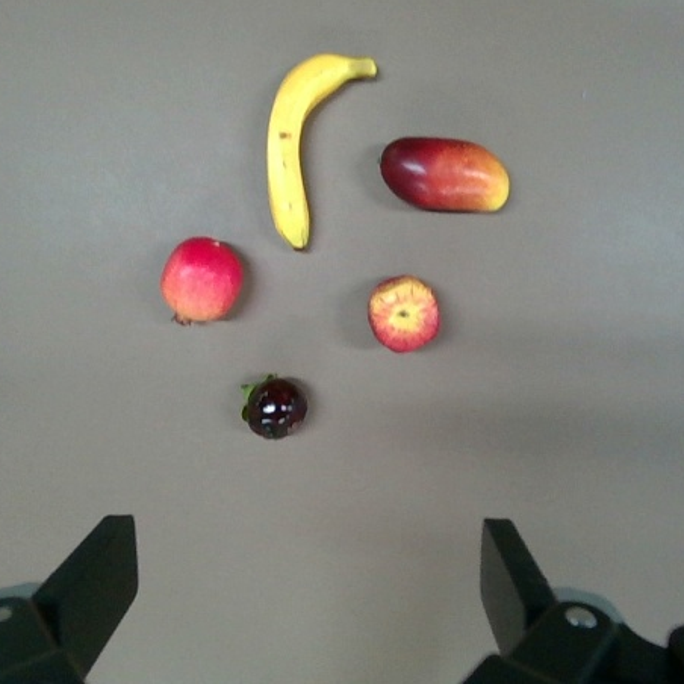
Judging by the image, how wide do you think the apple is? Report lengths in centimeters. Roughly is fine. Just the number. 6
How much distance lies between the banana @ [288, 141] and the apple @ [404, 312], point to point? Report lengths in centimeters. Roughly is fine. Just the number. 19
